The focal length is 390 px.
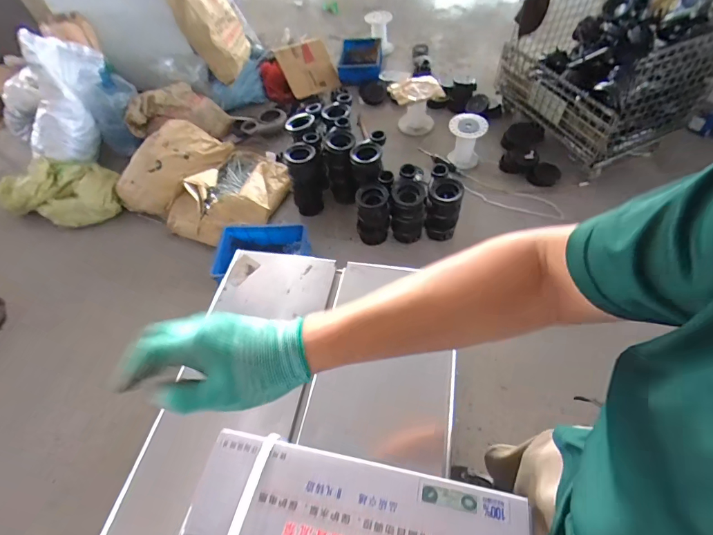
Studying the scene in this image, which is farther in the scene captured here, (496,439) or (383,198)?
(383,198)

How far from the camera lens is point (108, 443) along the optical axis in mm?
1379

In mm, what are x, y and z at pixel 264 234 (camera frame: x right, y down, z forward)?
(-424, -152, 1789)

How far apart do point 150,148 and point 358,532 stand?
1995mm

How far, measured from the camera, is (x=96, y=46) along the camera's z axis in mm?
2038

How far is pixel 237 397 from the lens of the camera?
316 millimetres

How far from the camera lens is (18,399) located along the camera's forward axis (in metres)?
1.46

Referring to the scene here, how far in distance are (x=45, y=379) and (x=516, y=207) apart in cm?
216.2

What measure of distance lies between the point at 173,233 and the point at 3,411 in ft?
3.13

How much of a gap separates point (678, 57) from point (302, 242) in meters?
1.66

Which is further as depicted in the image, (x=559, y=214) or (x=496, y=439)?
(x=559, y=214)

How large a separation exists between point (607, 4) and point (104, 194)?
2.79 m

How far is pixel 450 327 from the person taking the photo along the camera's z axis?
1.174 ft

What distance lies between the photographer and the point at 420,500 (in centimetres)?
45.4

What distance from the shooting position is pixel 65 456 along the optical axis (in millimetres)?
1353

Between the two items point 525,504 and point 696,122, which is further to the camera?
point 696,122

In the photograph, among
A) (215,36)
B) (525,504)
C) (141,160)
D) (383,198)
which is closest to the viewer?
(525,504)

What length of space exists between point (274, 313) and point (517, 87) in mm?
1919

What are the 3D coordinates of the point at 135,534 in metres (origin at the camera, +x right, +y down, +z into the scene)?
(-0.351, 0.423, 0.612)

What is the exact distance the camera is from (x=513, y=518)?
43.8 cm

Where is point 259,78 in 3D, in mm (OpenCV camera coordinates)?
(-590, -1149, 2350)

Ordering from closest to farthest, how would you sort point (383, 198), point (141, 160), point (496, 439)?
point (496, 439) → point (383, 198) → point (141, 160)

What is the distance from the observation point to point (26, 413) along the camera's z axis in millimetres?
1436
